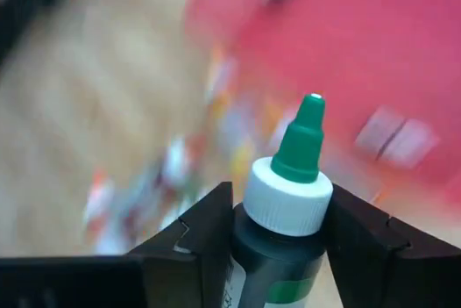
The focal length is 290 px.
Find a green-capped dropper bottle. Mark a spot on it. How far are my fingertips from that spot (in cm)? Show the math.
Where the fingertips would meet: at (281, 198), depth ≈ 10.9 cm
Green-capped dropper bottle: at (277, 246), depth ≈ 8.6 cm
Ahead = object depth - fingertip depth = 8.6 - 10.9 = -2.3 cm
Right of the fingertips ≈ -0.3 cm
Down from the fingertips ≈ 1.1 cm
Distance = √(ahead² + right² + down²) = √((-2.3)² + (-0.3)² + 1.1²) = 2.6 cm
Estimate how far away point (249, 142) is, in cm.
27.1
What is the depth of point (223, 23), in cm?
30.1
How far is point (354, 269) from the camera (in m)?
0.08
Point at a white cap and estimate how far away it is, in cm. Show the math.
Pixel: (285, 204)
Opposite edges: (247, 187), (325, 210)
Apparent size = √((325 - 247)² + (210 - 187)²) = 81 px
True size ≈ 2.5 cm
Distance = focal length · true size / apparent size = 290 · 2.5 / 81 = 9.0 cm
